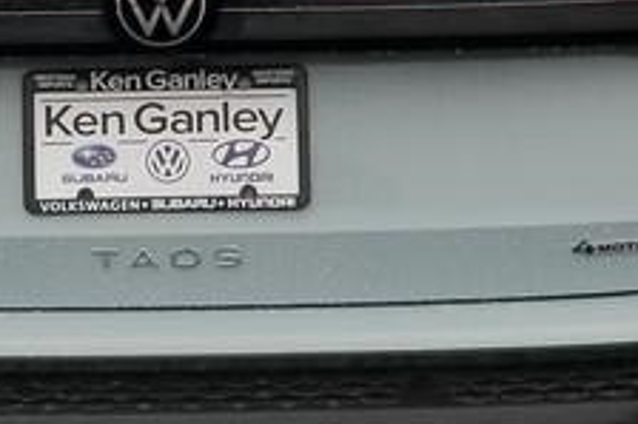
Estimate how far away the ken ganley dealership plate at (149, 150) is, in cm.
150.0
